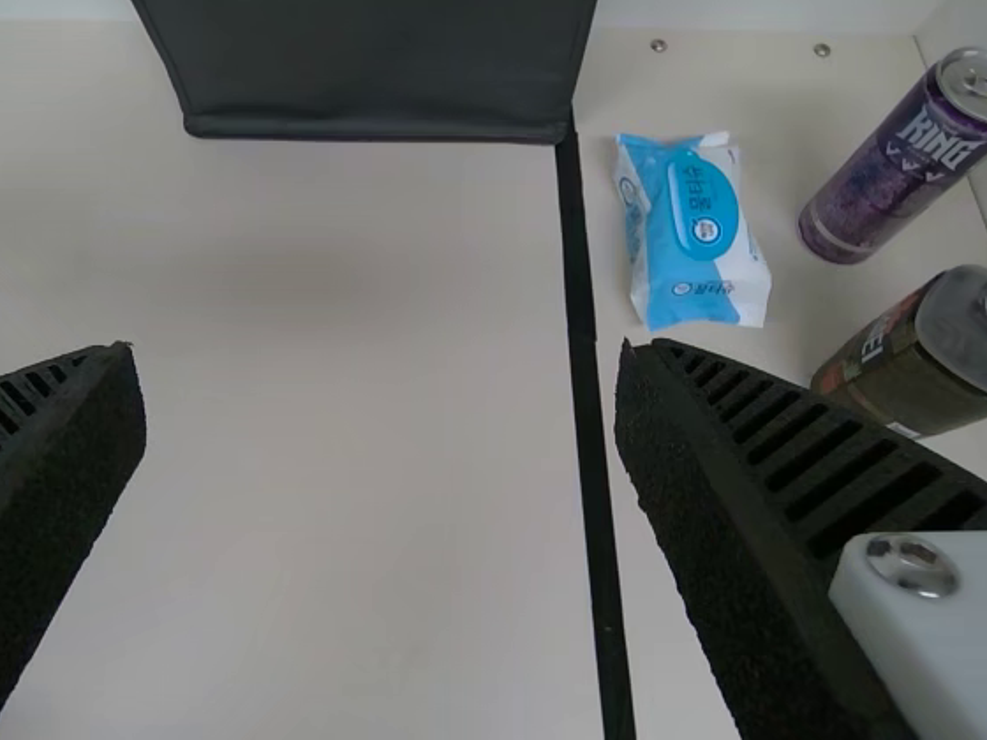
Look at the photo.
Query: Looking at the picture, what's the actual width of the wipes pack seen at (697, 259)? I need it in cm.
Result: 7.5
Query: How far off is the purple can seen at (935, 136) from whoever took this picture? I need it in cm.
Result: 38.0
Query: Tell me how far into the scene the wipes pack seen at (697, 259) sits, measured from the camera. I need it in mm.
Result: 439
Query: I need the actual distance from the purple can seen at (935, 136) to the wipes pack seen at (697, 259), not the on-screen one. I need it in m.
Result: 0.141
